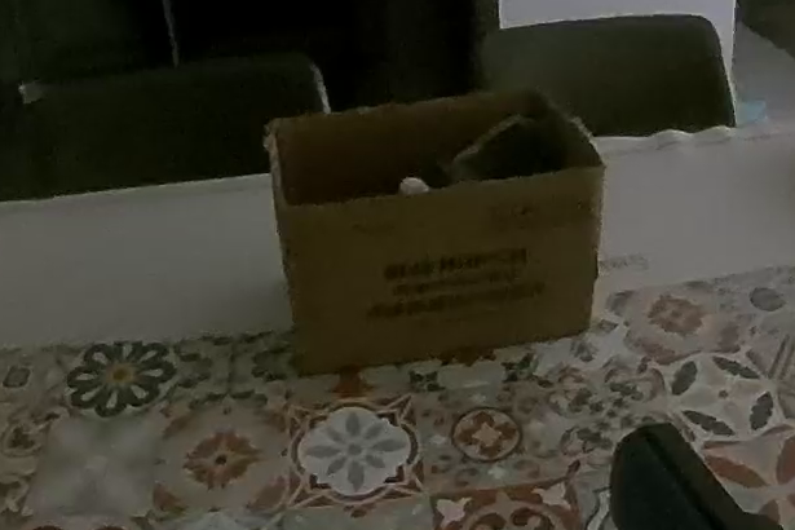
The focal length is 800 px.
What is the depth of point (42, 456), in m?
0.561
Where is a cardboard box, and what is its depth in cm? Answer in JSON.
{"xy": [460, 266], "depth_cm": 56.0}
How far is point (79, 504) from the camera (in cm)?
51.4
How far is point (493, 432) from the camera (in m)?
0.529
